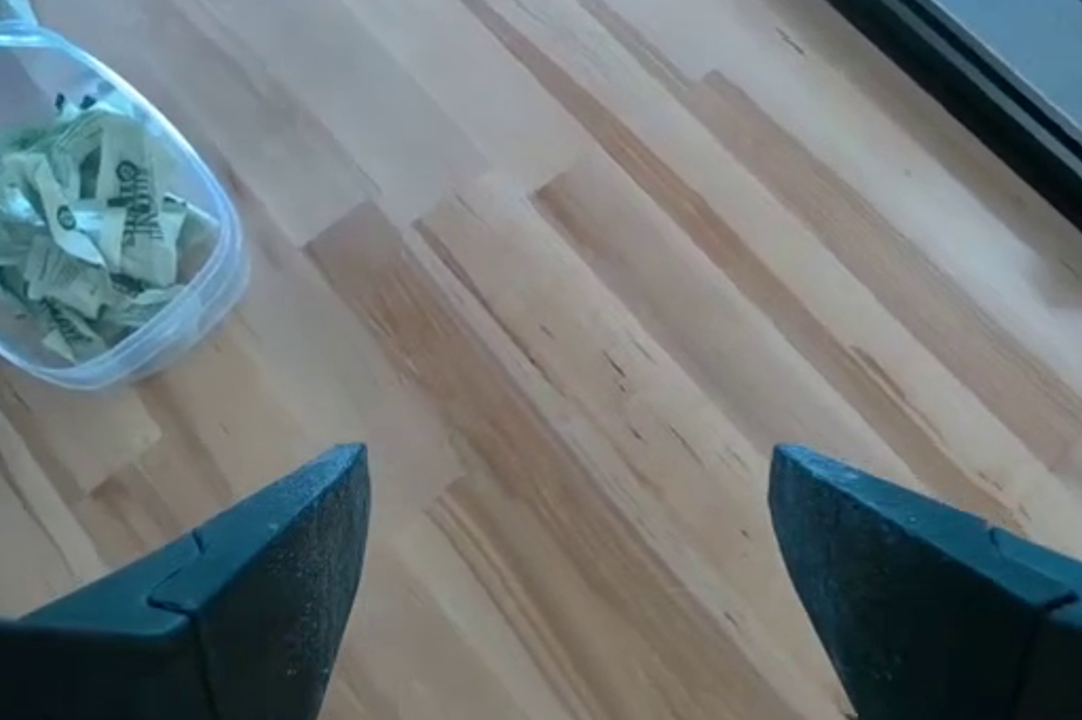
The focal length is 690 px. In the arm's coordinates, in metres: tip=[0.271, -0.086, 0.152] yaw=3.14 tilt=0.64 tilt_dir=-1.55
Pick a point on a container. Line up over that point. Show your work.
Container: pixel (17, 64)
Going straight down, the gripper lands at: (551, 517)
Error right in the image: about -0.242 m
Error up in the image: about 0.200 m
Image right, in the arm's axes = (cos(yaw), sin(yaw)) = (cos(3.14), sin(3.14)) = (-1.000, 0.002)
Image up, in the arm's axes = (-sin(yaw), cos(yaw)) = (-0.002, -1.000)
Move = error right * image right + error up * image up = -0.242 * (-1.000, 0.002) + 0.200 * (-0.002, -1.000) = (0.242, -0.200) m
New position = tip + move = (0.271, -0.086) + (0.242, -0.200) = (0.513, -0.286) m
Length of the move = sqrt(0.242^2 + (-0.200)^2) = 0.314 m
Lined up before moving (within 0.02 m)? 0.314 >= 0.02, so no
